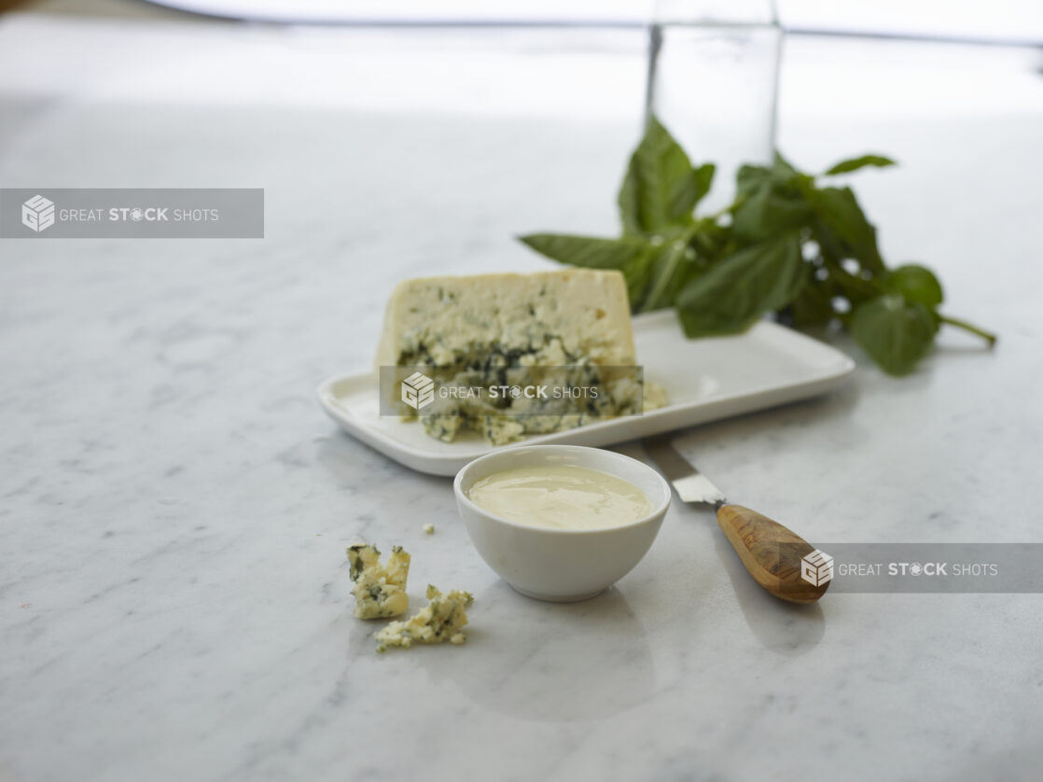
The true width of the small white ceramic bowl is 6.1 cm.
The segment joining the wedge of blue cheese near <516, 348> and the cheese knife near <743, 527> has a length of 13.0 cm.
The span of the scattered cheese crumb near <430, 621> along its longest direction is 3.3 cm.
